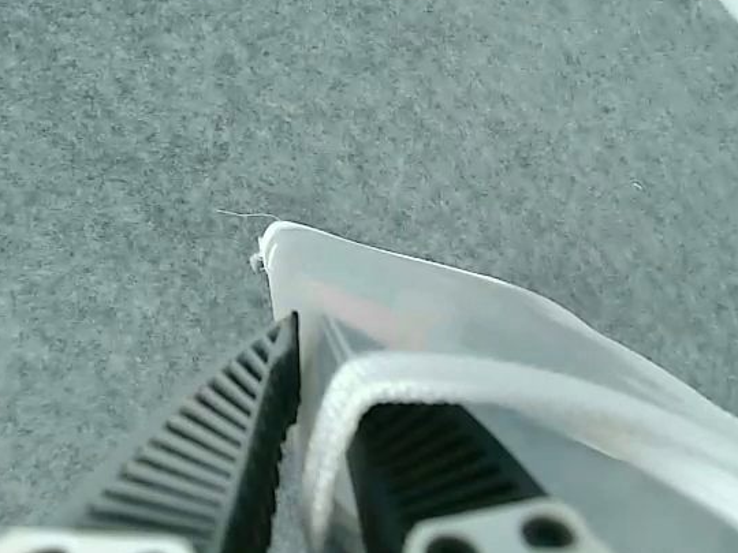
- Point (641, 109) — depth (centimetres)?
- 37.1 cm
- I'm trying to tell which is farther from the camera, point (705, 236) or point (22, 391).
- point (705, 236)
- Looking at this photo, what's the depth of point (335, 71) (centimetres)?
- 33.5 cm
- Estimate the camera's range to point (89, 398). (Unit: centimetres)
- 26.6 cm
